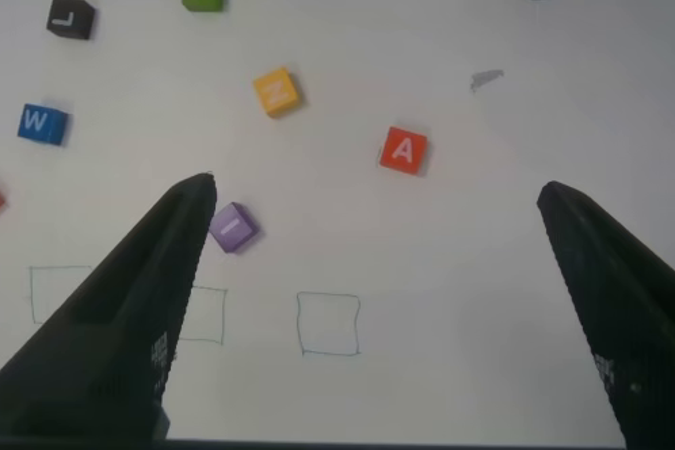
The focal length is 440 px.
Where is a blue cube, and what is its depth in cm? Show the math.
Position in the image: (42, 119)
Endpoints: (39, 142), (46, 107)
Size in pixels = sqrt((46 - 39)**2 + (142 - 107)**2) = 36 px
Actual size ~ 3.0 cm
Distance from the camera = focal length * actual size / size in pixels = 440 * 3.0 / 36 = 36.7 cm
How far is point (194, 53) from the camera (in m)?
0.377
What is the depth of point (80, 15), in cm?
37.2
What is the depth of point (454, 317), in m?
0.344
